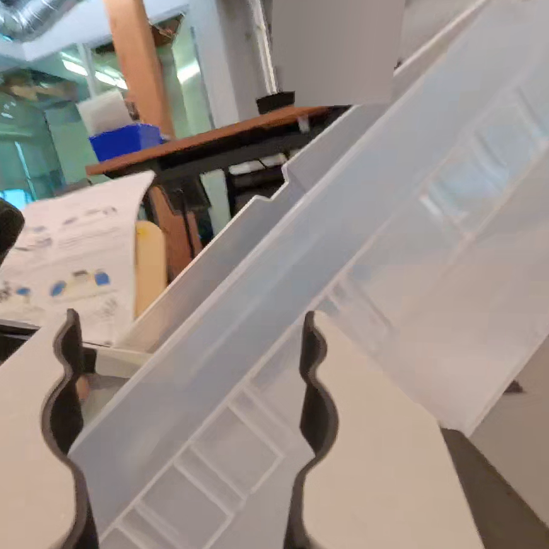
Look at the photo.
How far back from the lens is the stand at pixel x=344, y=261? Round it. 18 centimeters.
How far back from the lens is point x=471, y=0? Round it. 459 centimeters.
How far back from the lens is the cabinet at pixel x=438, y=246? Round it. 20 centimeters.
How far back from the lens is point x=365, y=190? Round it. 18 centimeters.
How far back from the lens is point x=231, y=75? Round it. 426 centimeters.
